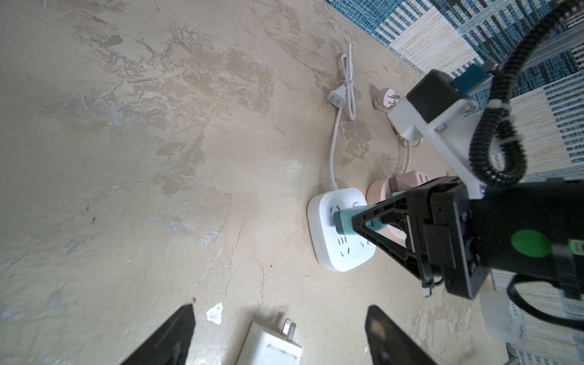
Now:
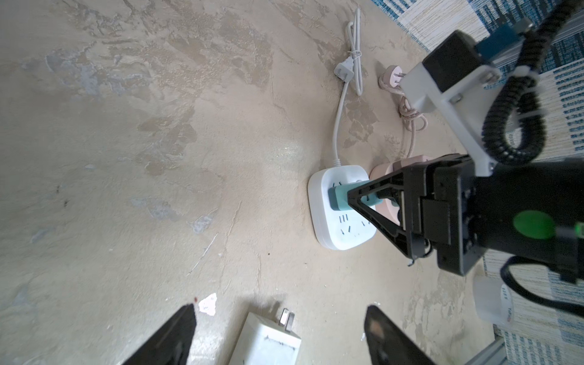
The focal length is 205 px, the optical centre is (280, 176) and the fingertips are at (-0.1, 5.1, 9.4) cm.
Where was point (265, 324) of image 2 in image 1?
[267, 333]
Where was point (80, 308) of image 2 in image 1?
[102, 314]
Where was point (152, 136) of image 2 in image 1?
[167, 159]
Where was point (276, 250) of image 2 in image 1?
[278, 262]
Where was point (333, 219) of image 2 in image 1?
[332, 242]
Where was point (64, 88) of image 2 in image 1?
[96, 121]
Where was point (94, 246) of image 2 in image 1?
[115, 258]
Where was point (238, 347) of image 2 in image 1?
[243, 355]
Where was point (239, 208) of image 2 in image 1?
[244, 223]
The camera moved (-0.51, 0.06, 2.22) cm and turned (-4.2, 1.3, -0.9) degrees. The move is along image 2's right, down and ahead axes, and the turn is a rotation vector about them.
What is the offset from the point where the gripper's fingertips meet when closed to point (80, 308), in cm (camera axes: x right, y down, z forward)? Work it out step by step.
Match in image 1: (102, 314)
Lens distortion: small
Corrected for the turn = (102, 314) rotated by (4.2, -1.3, 0.9) degrees = (100, 293)
Parallax in x = 100 - 80 = 20 px
Pixels from centre = 100 - 280 = -180 px
Depth = (focal length · move right - pixels from centre · move ahead) / parallax = (205 · (-0.51) - (-180) · 2.22) / 20 = (-104.55 - (-399.6)) / 20 = 295.05 / 20 = 14.8 cm
Right of the camera ≈ -14.5 cm
Down from the camera ≈ 9.0 cm
From the fingertips = (right, down, depth) - fingertips = (-14.5, 9.0, 14.8) - (-0.1, 5.1, 9.4) = (-14.4, 3.9, 5.4) cm
Between the fingers? no
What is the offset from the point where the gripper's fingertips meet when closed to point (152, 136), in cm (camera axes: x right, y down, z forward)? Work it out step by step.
Match in image 1: (167, 159)
Lens distortion: small
Corrected for the turn = (167, 159) rotated by (4.2, -1.3, 0.9) degrees = (160, 142)
Parallax in x = 160 - 152 = 8 px, too small to triangulate
Estimated depth ≈ 18.9 cm
Right of the camera ≈ -11.7 cm
Down from the camera ≈ -3.4 cm
From the fingertips = (right, down, depth) - fingertips = (-11.7, -3.4, 18.9) - (-0.1, 5.1, 9.4) = (-11.6, -8.5, 9.5) cm
Between the fingers? no
